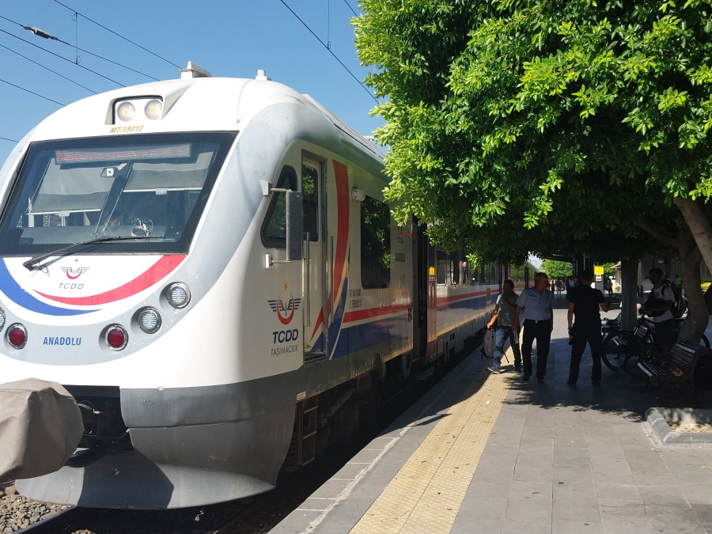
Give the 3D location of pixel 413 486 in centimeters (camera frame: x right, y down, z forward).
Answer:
(46, 176, 621)

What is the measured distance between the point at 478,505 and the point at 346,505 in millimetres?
971

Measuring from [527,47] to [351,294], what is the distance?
2.86 m

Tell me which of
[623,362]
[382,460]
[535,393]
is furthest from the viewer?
[623,362]

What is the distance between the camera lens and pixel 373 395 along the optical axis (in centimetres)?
923

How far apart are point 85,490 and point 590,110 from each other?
15.8 feet

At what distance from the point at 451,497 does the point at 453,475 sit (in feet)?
2.08

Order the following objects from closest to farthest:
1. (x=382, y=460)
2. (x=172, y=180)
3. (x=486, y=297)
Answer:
(x=172, y=180)
(x=382, y=460)
(x=486, y=297)

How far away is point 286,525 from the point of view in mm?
5358

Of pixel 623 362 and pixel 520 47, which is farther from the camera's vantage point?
pixel 623 362

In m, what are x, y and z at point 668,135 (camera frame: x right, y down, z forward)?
(2.61, -1.10, 6.41)

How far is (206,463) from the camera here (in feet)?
18.0

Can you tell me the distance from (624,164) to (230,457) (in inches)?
172

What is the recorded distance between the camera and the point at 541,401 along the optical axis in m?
10.3

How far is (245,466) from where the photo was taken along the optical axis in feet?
18.6

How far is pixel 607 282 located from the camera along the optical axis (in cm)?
5011

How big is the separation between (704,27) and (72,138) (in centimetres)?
504

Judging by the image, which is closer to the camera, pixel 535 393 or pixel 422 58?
pixel 422 58

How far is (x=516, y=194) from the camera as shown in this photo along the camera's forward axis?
7348 millimetres

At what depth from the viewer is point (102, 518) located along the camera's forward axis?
6.44 m

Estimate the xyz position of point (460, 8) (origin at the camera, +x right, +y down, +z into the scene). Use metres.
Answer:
(1.03, -2.54, 7.58)

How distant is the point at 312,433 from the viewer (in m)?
6.91

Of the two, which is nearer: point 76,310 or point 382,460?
point 76,310
